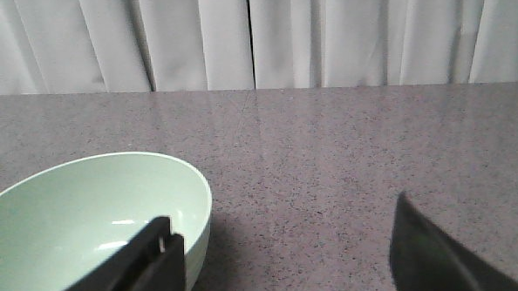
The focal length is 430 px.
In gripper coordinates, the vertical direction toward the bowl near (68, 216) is down.
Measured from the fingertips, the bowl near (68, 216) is 37 cm away.
